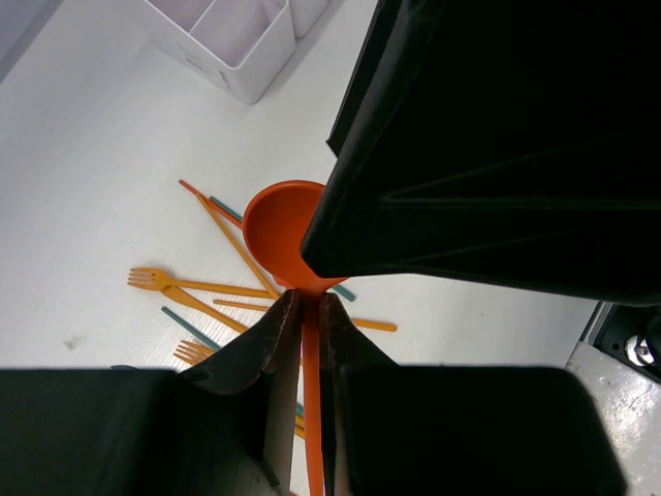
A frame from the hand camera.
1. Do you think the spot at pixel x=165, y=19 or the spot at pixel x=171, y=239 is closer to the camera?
The spot at pixel x=165, y=19
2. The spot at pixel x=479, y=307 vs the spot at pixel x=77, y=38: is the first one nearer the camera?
Yes
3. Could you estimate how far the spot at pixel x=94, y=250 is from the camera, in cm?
43.1 cm
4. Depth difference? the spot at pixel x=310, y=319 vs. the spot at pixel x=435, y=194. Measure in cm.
7.0 cm
